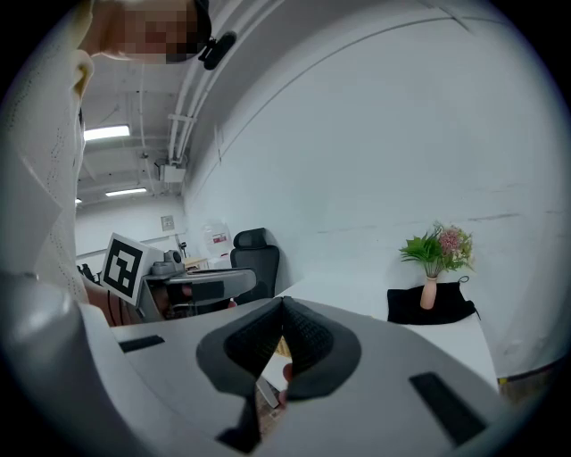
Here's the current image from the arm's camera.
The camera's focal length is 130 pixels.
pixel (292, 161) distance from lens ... 800 mm
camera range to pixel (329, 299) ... 583 mm
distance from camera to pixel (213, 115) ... 1549 mm
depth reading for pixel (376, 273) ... 558 mm
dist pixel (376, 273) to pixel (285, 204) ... 671 mm
